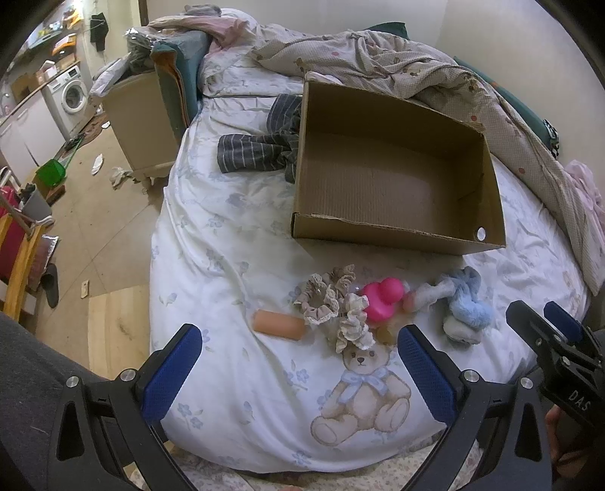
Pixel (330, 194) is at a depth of 32 cm.
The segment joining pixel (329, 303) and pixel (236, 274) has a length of 11 cm.
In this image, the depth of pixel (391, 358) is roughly 23 cm.
